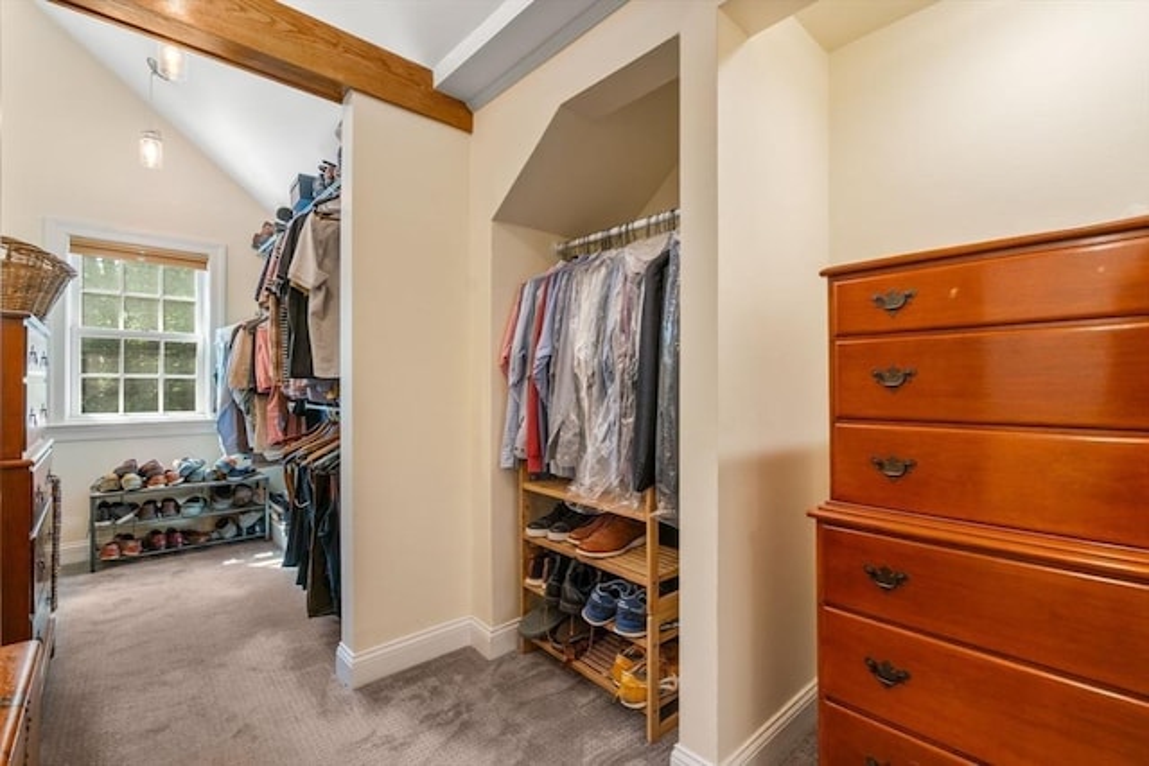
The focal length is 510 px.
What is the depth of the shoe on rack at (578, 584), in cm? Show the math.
Opposite edges: (587, 565), (563, 611)
True size ~ 19.9 cm
Size in pixels = sqrt((587 - 563)**2 + (611 - 565)**2) = 52 px
Distance from the camera = focal length * true size / size in pixels = 510 * 19.9 / 52 = 195.2 cm
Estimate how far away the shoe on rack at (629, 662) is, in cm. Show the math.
Opposite edges: (610, 677), (641, 648)
True size ~ 14.7 cm
Size in pixels = sqrt((641 - 610)**2 + (677 - 648)**2) = 42 px
Distance from the camera = focal length * true size / size in pixels = 510 * 14.7 / 42 = 178.5 cm
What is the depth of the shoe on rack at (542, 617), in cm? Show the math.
Opposite edges: (522, 636), (557, 606)
True size ~ 18.6 cm
Size in pixels = sqrt((557 - 522)**2 + (636 - 606)**2) = 46 px
Distance from the camera = focal length * true size / size in pixels = 510 * 18.6 / 46 = 206.2 cm
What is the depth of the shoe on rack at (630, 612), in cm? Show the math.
Opposite edges: (635, 588), (635, 637)
True size ~ 16.1 cm
Size in pixels = 637 - 588 = 49 px
Distance from the camera = focal length * true size / size in pixels = 510 * 16.1 / 49 = 167.6 cm
